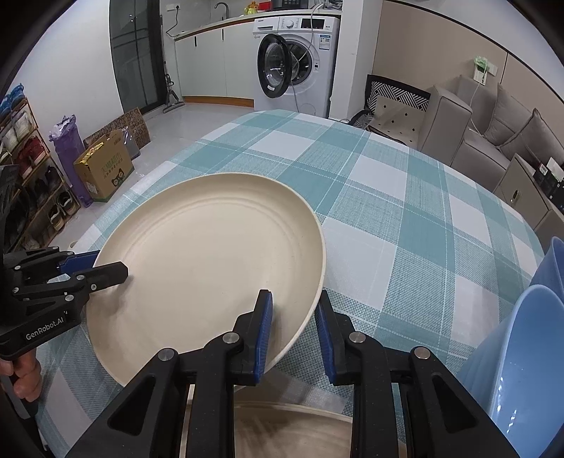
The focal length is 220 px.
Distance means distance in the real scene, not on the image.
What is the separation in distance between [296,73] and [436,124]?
0.931 metres

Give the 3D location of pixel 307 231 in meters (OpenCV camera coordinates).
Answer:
(0.011, -0.009, 0.153)

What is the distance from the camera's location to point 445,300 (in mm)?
158

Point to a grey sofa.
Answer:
[479, 157]

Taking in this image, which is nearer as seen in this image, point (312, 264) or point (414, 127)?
point (312, 264)

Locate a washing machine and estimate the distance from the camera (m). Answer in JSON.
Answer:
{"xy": [296, 60], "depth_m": 0.976}

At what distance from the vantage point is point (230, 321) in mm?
131

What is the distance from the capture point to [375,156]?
29.7cm

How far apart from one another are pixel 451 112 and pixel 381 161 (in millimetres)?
890

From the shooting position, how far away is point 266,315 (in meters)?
0.096

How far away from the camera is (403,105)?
133.6cm

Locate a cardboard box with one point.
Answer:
[102,169]

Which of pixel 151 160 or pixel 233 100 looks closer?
pixel 151 160

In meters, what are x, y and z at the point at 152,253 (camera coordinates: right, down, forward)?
(-0.127, 0.008, 0.167)

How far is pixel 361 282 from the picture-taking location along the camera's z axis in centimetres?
16.9

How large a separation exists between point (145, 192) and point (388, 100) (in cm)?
189.3

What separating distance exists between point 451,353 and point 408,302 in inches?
2.56

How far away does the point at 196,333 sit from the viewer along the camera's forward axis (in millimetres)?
125

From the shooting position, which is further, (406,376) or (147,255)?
(147,255)

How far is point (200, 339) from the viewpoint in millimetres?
123
